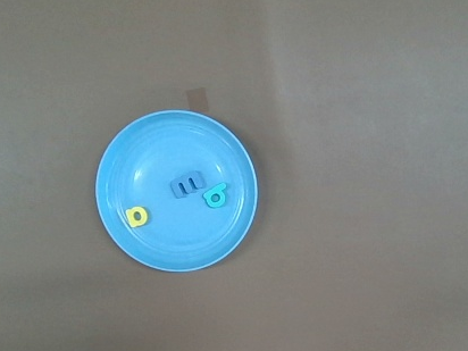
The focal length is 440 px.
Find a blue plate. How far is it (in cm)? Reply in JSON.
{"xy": [176, 176], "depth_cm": 55.9}
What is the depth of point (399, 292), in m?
0.595
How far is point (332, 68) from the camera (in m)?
0.552
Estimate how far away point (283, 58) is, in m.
0.548
